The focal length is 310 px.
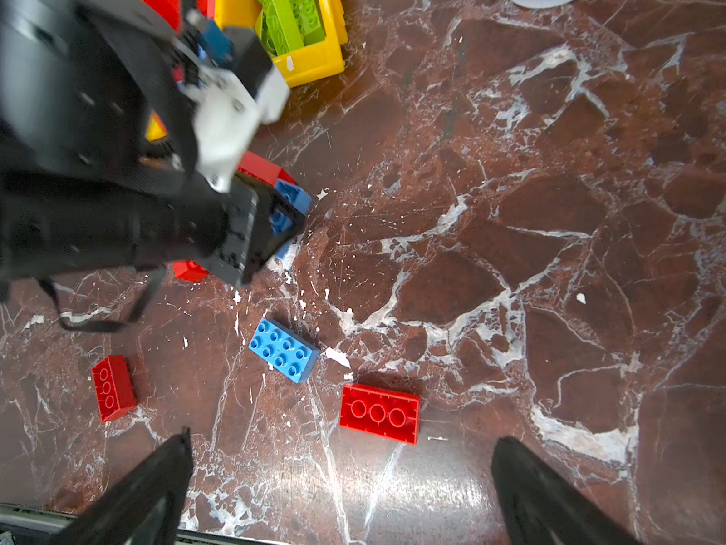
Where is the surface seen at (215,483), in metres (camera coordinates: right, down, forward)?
(-0.152, 0.202, 0.302)

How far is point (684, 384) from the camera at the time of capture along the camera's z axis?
0.225m

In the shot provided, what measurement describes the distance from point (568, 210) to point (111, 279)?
0.530 meters

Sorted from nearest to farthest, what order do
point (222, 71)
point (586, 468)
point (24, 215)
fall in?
1. point (24, 215)
2. point (222, 71)
3. point (586, 468)

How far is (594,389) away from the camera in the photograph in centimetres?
23.7

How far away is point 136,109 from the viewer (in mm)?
115

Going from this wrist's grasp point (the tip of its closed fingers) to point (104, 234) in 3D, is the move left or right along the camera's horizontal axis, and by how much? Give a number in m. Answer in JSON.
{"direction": "left", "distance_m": 0.118}

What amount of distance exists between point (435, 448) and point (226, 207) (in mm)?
238

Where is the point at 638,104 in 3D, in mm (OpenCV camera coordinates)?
(216, -124, 263)

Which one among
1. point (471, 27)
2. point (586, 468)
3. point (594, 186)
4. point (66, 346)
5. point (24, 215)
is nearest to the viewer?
point (24, 215)

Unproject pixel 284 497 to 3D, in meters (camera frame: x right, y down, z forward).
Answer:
(-0.075, 0.197, 0.281)

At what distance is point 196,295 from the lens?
1.146 ft

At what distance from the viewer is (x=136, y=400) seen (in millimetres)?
347

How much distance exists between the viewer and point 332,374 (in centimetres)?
28.9

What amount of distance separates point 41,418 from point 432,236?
0.562 m

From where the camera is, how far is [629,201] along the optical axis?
0.828 feet

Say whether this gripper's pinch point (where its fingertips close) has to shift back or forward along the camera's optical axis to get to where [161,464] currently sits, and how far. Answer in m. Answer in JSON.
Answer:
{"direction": "back", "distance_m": 0.018}

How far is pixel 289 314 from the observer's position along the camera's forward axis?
31.2cm

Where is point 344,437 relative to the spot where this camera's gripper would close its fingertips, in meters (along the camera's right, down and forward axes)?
(-0.011, 0.088, 0.182)

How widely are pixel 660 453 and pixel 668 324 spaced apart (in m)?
0.080

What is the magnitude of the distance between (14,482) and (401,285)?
585mm

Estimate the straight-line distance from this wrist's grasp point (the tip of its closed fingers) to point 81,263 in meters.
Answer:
0.144

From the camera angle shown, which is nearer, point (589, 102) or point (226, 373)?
point (589, 102)

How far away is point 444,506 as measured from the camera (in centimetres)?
24.7

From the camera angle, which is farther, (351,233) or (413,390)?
(351,233)

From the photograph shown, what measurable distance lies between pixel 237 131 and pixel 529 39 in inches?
10.94

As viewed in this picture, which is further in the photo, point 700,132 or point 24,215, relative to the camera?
point 700,132
